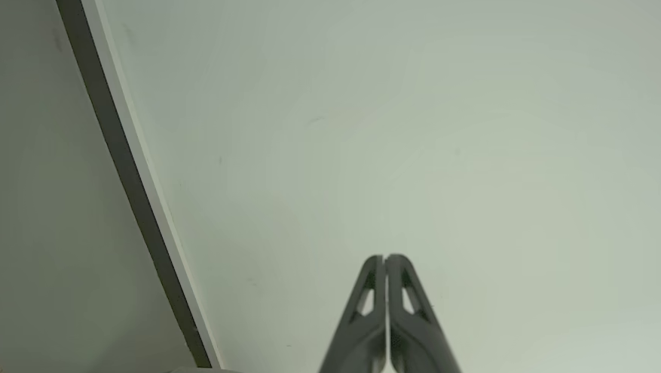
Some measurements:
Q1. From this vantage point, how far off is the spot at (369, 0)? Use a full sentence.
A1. From the lens, the spot at (369, 0) is about 21.7 in away.

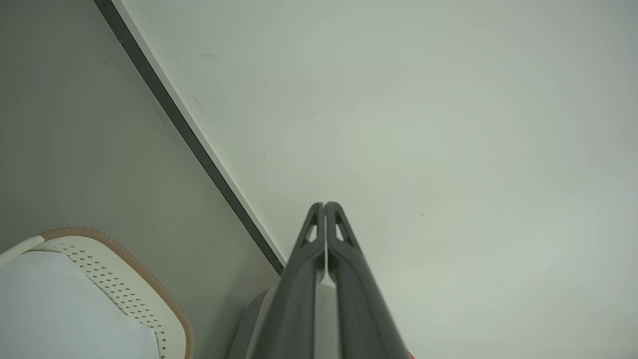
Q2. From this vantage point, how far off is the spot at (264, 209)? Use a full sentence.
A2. From the lens, the spot at (264, 209) is about 32.2 in away.

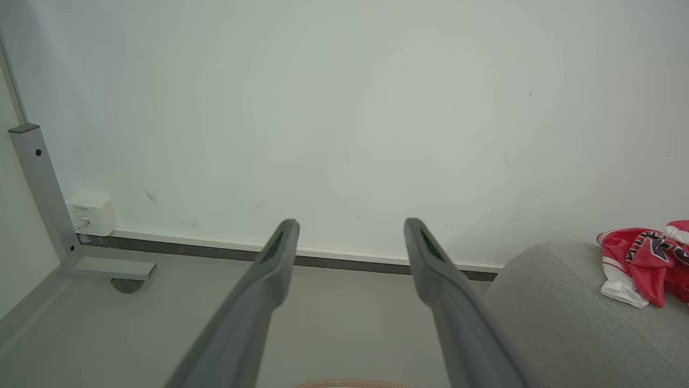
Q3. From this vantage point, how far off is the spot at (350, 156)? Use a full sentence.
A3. From the lens, the spot at (350, 156) is about 25.9 in away.

